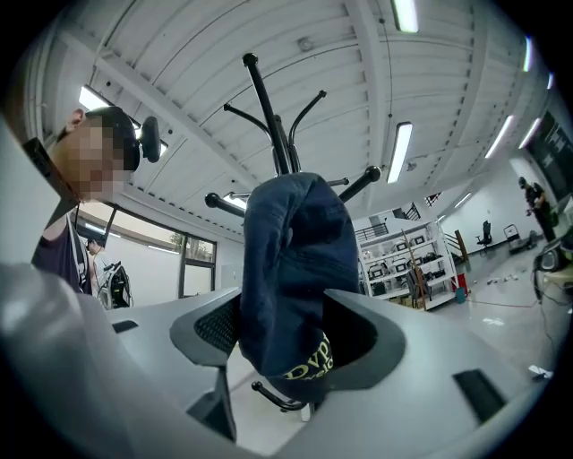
nearer to lens (the point at column 317, row 103 / the point at column 318, row 128): The point at column 317, row 103
the point at column 235, row 255 z-depth: 4.0 meters
the point at column 235, row 255 distance from the point at column 313, row 165: 3.3 meters
the point at column 313, row 165 distance from viewpoint: 1.9 meters
which nearer the point at column 372, row 264 or the point at column 296, row 169: The point at column 296, row 169
